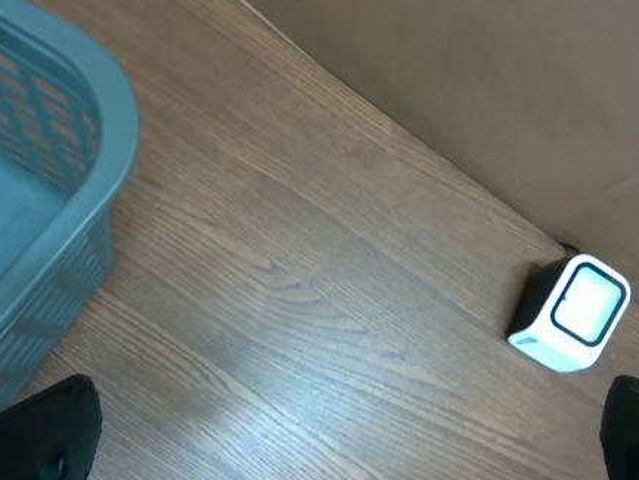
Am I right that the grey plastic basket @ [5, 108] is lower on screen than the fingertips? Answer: no
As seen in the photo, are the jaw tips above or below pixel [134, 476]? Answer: above
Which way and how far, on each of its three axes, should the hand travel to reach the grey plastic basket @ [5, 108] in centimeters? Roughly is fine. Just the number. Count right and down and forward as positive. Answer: -25, 0, 28
